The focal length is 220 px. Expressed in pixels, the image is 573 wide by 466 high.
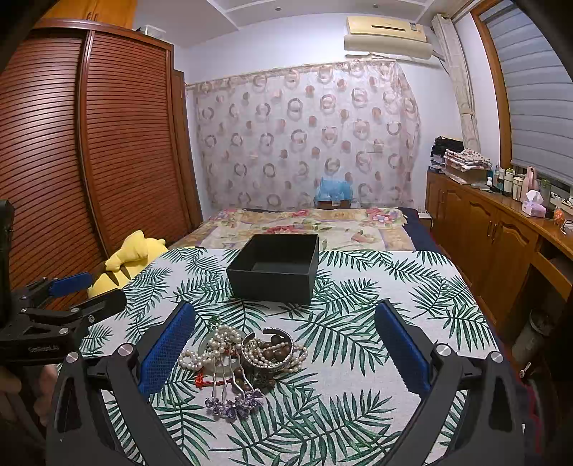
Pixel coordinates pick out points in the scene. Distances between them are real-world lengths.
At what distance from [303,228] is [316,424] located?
119.5 cm

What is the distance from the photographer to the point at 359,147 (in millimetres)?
1889

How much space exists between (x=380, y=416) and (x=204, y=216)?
104.10 inches

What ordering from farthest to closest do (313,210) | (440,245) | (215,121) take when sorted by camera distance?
1. (215,121)
2. (440,245)
3. (313,210)

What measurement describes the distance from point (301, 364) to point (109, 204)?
3.521ft

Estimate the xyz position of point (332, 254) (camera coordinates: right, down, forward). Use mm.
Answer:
(96, 26, 442)

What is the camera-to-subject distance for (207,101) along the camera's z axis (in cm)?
193.2

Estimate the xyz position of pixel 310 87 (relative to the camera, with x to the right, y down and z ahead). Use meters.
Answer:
(0.242, -1.474, 1.728)

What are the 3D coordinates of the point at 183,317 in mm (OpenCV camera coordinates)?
(-51, 37, 97)

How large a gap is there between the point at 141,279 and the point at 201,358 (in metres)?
0.297

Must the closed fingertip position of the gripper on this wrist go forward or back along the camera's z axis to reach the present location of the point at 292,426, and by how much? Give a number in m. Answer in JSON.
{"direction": "forward", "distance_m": 0.030}

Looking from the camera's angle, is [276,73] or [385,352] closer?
[385,352]

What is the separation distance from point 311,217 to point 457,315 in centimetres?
123.8

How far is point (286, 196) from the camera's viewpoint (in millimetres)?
2234

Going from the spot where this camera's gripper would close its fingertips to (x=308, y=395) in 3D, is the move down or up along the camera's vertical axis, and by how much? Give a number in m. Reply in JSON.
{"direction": "down", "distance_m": 0.124}

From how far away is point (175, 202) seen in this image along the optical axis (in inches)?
51.53

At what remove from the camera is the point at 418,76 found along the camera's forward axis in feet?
4.597

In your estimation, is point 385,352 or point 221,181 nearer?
point 385,352

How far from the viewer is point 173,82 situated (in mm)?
1083

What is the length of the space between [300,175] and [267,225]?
36.29 inches

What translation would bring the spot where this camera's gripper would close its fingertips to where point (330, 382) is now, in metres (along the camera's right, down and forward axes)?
(0.048, 0.116, 0.072)

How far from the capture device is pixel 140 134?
93.5 cm

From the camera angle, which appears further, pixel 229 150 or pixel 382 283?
pixel 229 150

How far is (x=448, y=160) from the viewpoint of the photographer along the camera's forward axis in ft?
4.352

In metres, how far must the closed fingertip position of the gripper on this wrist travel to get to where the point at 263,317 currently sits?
0.195

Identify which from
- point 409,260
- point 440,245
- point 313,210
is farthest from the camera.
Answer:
point 440,245

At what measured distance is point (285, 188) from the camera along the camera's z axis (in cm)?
220.1
